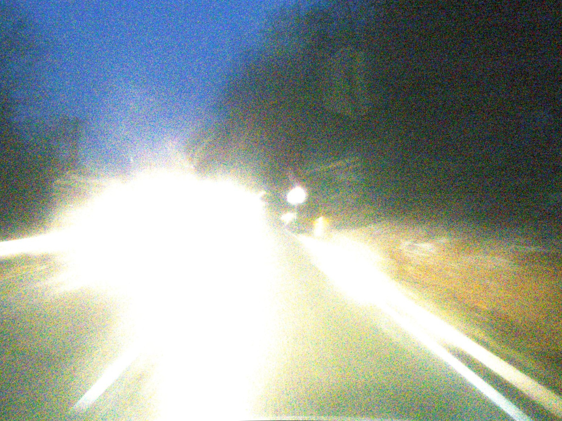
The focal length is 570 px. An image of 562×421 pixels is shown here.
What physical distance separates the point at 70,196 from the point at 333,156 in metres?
28.8

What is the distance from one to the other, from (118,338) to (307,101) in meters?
31.4

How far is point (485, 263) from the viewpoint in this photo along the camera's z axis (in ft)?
34.4

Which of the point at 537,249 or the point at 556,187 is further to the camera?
the point at 556,187

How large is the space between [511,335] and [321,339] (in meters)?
2.21

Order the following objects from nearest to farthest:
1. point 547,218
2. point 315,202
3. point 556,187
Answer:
1. point 547,218
2. point 556,187
3. point 315,202

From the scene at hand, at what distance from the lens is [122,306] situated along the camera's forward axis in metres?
8.97

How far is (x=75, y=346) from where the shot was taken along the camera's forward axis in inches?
257

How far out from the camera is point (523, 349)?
585 cm

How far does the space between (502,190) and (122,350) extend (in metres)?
11.7

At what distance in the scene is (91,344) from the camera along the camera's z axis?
663 centimetres

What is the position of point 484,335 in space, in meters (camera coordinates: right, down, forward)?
(2.32, 1.36, 6.45)

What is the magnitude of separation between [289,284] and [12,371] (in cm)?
682

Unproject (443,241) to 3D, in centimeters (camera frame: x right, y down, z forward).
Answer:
(414, 75, 1442)

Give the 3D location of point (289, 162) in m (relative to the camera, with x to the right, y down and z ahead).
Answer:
(0.79, -4.33, 53.07)

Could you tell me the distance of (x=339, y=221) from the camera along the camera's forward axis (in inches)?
1992

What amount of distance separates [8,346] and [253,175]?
154 ft

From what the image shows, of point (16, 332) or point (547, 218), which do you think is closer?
point (16, 332)

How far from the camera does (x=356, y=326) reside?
7686mm

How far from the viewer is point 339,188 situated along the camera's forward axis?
5286 centimetres

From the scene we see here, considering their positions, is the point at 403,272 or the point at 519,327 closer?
the point at 519,327

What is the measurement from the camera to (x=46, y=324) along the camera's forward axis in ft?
25.1

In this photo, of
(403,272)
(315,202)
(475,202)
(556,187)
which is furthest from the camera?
(315,202)
